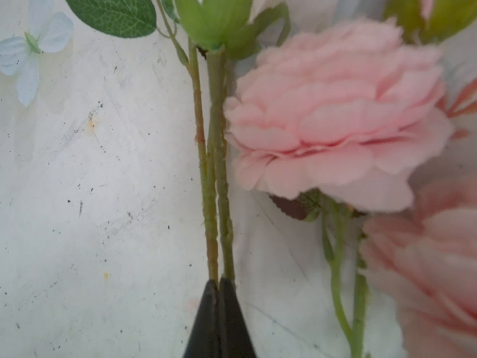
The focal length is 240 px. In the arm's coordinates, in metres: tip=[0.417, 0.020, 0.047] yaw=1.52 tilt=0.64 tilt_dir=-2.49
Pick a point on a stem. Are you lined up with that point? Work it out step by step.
Stem: at (228, 264)
Spot straight below the gripper: (249, 255)
Offset right in the image ≈ -0.009 m
Offset up in the image ≈ -0.002 m
Image right, in the arm's axes = (cos(yaw), sin(yaw)) = (cos(1.52), sin(1.52)) = (0.051, 0.999)
Image up, in the arm's axes = (-sin(yaw), cos(yaw)) = (-0.999, 0.051)
Move = offset right · image right + offset up · image up = -0.009 · (0.051, 0.999) + (-0.002) · (-0.999, 0.051) = (0.002, -0.009) m
Target = tip + move = (0.417, 0.020) + (0.002, -0.009) = (0.419, 0.011) m
Length of the move = √(0.002² + (-0.009)²) = 0.009 m
Lined up (within 0.02 m)? 0.009 < 0.02, so yes
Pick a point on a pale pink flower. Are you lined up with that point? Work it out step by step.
Pale pink flower: at (336, 122)
Spot straight below the gripper: (249, 255)
Offset right in the image ≈ 0.041 m
Offset up in the image ≈ 0.058 m
Image right, in the arm's axes = (cos(yaw), sin(yaw)) = (cos(1.52), sin(1.52)) = (0.051, 0.999)
Image up, in the arm's axes = (-sin(yaw), cos(yaw)) = (-0.999, 0.051)
Move = offset right · image right + offset up · image up = 0.041 · (0.051, 0.999) + 0.058 · (-0.999, 0.051) = (-0.056, 0.044) m
Target = tip + move = (0.417, 0.020) + (-0.056, 0.044) = (0.361, 0.064) m
Length of the move = √((-0.056)² + 0.044²) = 0.071 m
Lined up (within 0.02 m)? 0.071 ≥ 0.02, so no
